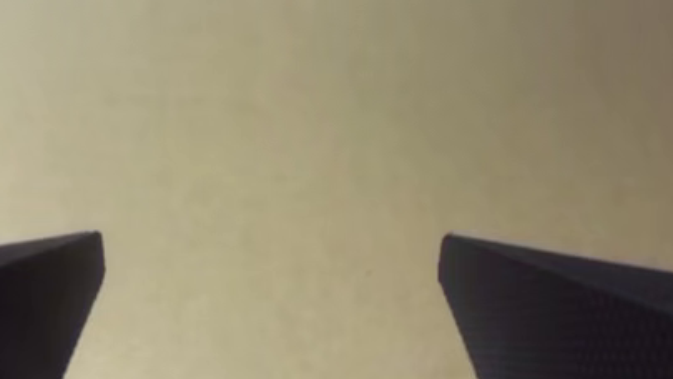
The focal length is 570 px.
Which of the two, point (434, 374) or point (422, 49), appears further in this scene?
point (422, 49)

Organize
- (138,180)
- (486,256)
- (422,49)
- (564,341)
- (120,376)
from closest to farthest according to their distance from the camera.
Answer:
(564,341), (486,256), (120,376), (138,180), (422,49)

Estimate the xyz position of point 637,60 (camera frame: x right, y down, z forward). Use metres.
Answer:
(0.224, -0.086, 0.375)

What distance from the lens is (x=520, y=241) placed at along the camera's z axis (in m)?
0.303

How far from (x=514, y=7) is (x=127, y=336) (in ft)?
1.063

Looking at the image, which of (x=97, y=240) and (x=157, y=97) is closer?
(x=97, y=240)

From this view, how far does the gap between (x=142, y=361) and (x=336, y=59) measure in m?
0.204

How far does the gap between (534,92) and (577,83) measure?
0.122 ft

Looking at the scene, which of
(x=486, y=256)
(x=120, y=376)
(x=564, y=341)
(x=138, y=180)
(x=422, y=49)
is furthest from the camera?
(x=422, y=49)

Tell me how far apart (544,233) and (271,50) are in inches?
7.53

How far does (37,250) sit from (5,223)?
0.222 m

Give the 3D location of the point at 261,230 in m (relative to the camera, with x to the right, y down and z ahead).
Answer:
(-0.037, 0.021, 0.286)

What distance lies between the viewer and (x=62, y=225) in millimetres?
271

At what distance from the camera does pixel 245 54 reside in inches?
13.03

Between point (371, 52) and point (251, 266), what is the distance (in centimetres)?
15.2

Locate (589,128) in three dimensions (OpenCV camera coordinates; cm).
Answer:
(16.2, -3.4, 34.1)

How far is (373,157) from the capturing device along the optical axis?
31.3cm

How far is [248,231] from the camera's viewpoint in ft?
0.933

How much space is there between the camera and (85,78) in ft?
1.013

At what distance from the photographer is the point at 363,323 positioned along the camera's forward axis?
0.273 metres

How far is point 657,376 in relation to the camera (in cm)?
5.3

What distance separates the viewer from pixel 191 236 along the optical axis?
0.279 metres

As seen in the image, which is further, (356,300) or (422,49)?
(422,49)
